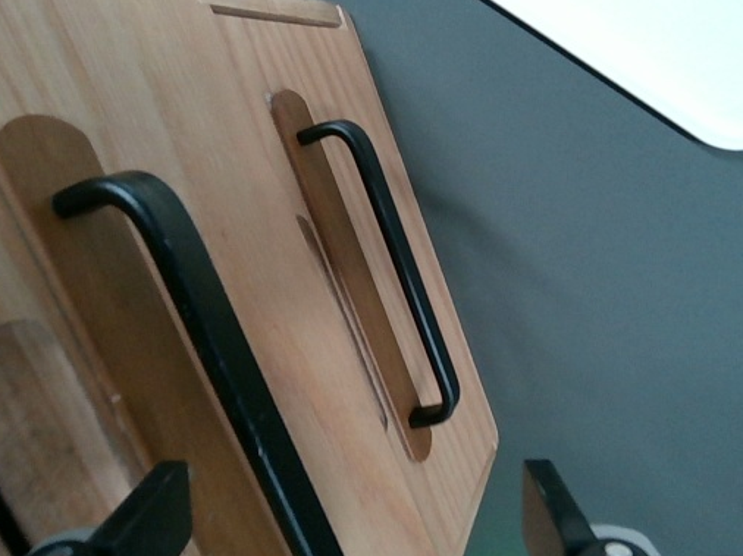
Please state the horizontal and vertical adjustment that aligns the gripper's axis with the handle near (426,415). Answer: 1.2 inches right, then 1.6 inches down
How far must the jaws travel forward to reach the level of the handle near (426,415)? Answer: 5.7 inches
